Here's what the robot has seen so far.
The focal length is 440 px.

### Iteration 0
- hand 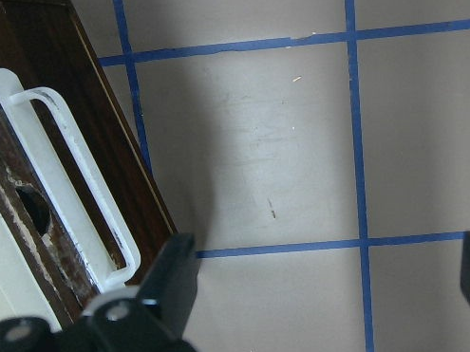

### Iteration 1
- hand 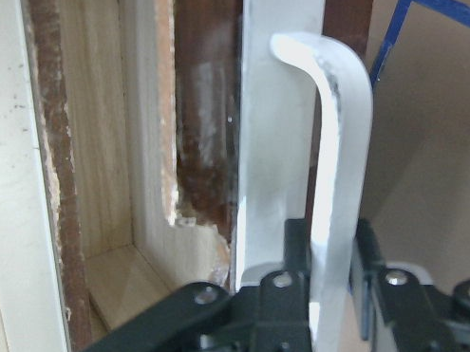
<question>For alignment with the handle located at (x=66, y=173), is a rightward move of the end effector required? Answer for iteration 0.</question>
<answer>no</answer>

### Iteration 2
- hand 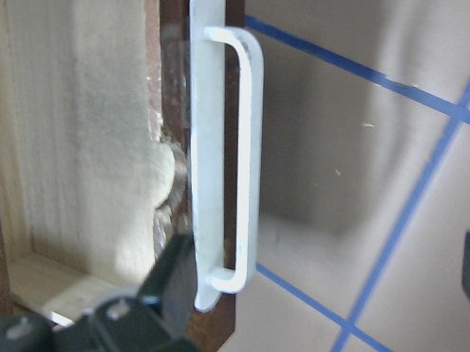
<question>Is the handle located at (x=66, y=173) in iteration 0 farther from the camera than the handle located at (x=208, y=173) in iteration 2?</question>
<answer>yes</answer>
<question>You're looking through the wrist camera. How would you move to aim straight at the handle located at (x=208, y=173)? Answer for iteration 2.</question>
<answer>left: 58 millimeters; up: 3 millimeters</answer>
